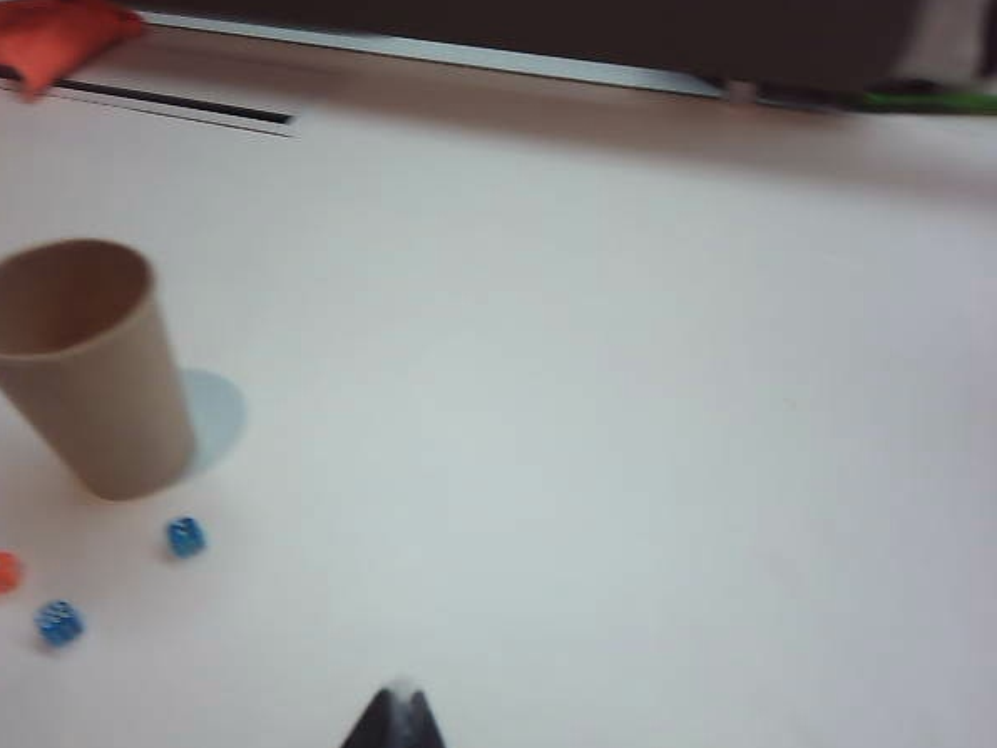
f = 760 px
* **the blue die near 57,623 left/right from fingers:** 0.147 meters to the left
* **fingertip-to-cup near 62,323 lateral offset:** 0.172 meters to the left
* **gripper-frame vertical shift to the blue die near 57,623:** 0.138 meters down
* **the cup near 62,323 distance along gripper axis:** 0.231 meters
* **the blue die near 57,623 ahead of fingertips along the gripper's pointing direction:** 0.132 meters
